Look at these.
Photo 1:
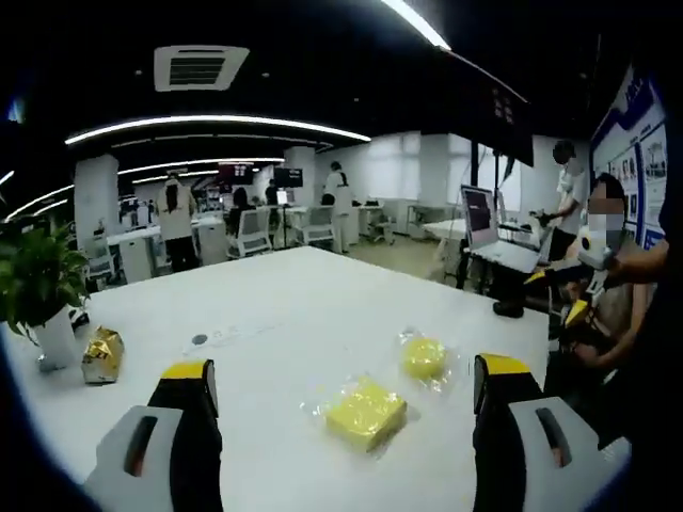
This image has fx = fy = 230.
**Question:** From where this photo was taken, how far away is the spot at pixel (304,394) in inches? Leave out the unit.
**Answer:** 12

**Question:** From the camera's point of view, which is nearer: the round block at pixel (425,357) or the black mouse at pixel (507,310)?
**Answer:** round block

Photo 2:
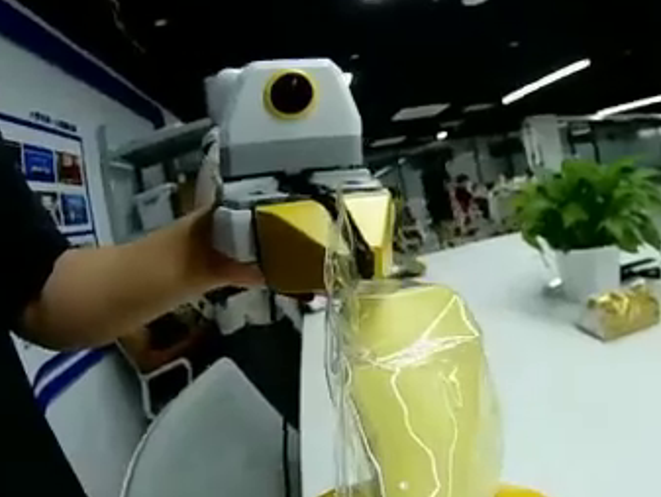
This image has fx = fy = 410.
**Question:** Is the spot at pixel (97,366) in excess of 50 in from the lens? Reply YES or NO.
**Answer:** YES

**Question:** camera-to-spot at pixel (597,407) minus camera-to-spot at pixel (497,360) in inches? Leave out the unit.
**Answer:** -9

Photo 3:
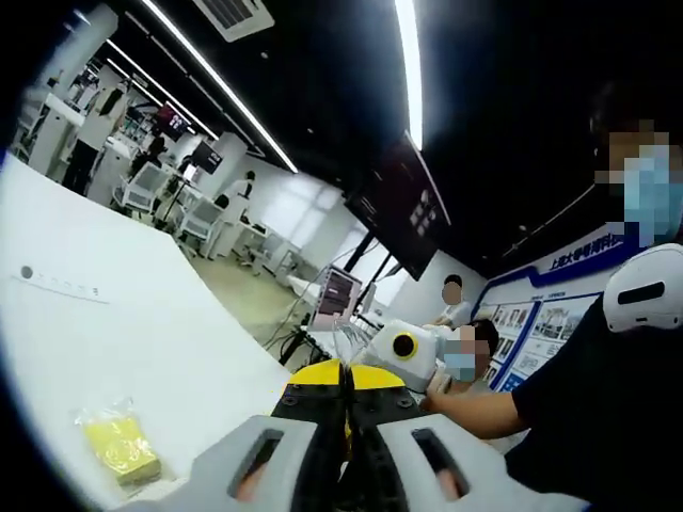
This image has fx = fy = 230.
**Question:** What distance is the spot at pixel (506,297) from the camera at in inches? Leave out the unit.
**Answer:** 105

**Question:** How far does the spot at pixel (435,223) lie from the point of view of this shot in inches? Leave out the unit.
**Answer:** 38

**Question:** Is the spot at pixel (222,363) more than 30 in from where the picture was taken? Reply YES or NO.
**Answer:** NO

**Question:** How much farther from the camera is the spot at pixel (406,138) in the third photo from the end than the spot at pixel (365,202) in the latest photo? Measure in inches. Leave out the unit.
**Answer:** 160

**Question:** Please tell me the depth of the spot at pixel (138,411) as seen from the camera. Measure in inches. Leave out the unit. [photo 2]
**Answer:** 85

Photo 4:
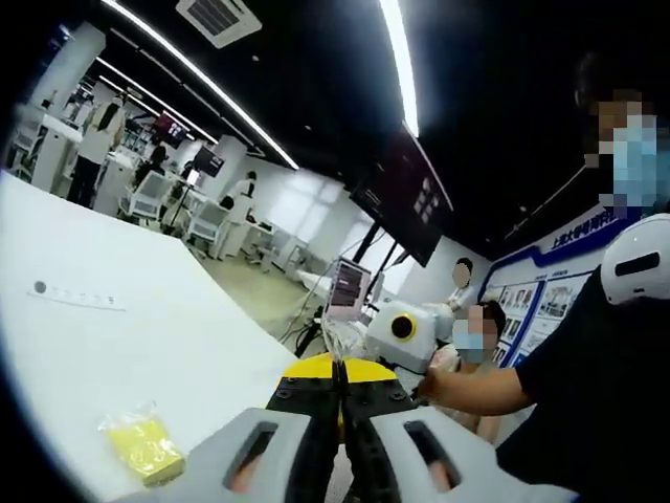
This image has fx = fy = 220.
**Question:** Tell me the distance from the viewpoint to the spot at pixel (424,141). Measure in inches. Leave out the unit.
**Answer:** 94

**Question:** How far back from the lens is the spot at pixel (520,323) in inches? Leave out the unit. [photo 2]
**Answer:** 31

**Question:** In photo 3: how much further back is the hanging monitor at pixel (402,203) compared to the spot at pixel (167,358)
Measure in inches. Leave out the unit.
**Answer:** 18

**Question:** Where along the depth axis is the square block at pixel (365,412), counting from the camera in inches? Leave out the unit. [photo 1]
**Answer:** 9

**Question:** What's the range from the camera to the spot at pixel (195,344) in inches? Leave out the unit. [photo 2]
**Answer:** 80

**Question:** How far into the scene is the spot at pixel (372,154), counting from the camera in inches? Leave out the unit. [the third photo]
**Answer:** 131

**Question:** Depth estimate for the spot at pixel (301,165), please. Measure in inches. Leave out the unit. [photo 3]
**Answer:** 206

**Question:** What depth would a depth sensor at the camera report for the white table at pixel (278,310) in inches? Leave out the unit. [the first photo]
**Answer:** 22

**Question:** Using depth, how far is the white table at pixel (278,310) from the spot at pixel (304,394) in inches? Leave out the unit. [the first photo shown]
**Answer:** 12

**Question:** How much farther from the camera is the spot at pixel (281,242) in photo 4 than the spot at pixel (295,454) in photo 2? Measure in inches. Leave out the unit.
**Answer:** 177

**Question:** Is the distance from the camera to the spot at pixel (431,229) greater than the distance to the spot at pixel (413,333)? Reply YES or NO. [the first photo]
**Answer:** YES

